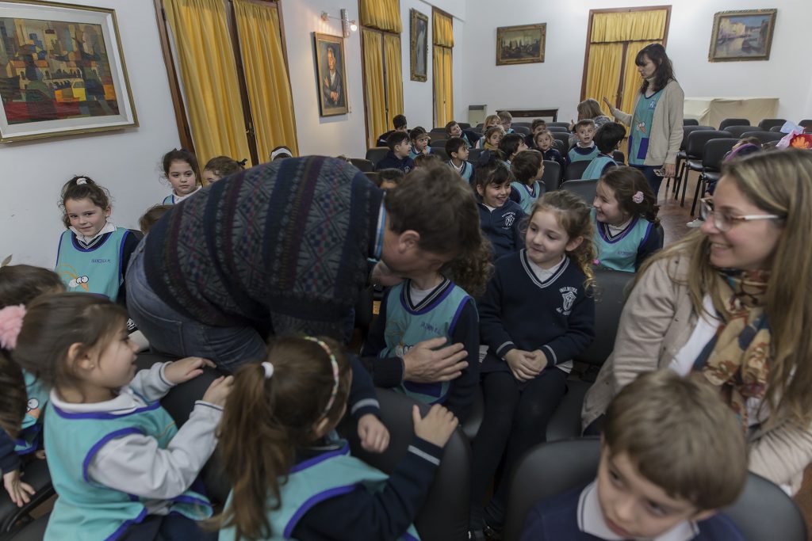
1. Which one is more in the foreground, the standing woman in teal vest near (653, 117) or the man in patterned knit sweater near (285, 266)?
The man in patterned knit sweater
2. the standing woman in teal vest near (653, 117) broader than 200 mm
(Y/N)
Y
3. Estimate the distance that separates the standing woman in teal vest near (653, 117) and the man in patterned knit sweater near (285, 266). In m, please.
3.193 m
